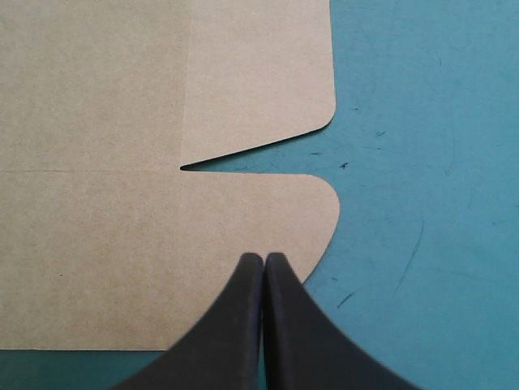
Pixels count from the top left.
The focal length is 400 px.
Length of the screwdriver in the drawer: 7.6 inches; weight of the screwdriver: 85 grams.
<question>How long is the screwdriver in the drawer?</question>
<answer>The screwdriver in the drawer is 7.6 inches long.</answer>
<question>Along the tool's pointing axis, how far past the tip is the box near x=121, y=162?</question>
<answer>5.1 inches</answer>
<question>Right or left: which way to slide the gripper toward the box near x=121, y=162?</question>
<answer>left</answer>
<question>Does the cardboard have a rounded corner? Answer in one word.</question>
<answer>Yes</answer>
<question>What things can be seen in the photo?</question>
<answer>A flat piece of cardboard with flaps, a scuffed surface, and a dark gripper are in view.</answer>
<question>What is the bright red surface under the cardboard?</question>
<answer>The surface under the cardboard is not red; it is blue-green.</answer>
